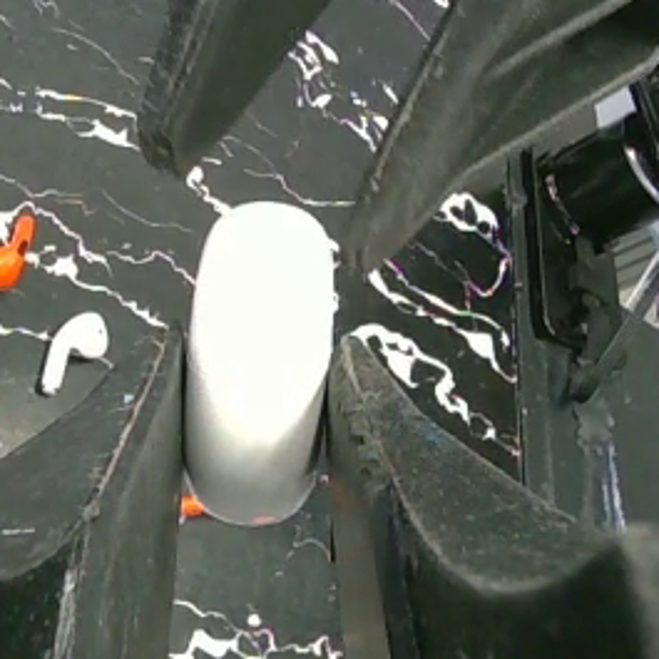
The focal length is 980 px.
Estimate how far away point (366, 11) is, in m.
0.54
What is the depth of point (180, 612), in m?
0.33
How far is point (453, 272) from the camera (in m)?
0.49
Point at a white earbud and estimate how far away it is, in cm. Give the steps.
Pixel: (80, 336)
Edge pixels: (42, 373), (105, 324)
Span in pixels = sqrt((105 - 42)^2 + (373 - 324)^2) = 80 px
Physical span ≈ 2.8 cm
Depth = focal length * physical span / span in pixels = 980 * 2.8 / 80 = 34.3 cm
